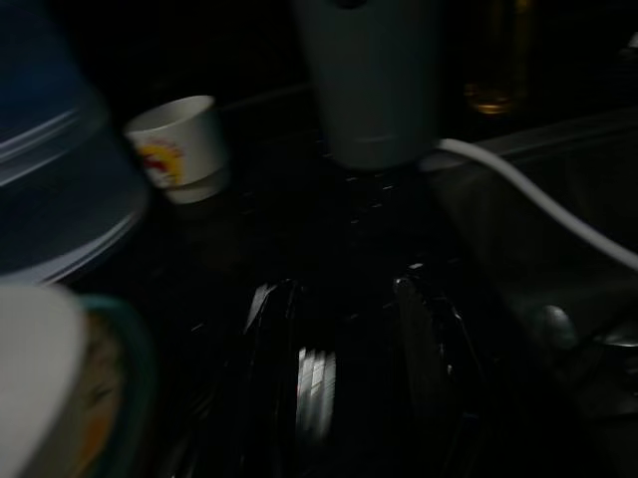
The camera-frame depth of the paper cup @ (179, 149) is 36 cm.
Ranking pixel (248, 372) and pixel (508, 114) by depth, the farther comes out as pixel (508, 114).
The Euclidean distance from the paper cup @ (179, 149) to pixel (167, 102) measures 10 cm.
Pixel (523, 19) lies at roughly 35 cm from the camera.
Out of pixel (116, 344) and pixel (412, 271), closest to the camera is pixel (116, 344).
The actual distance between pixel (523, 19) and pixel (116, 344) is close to 40 cm.
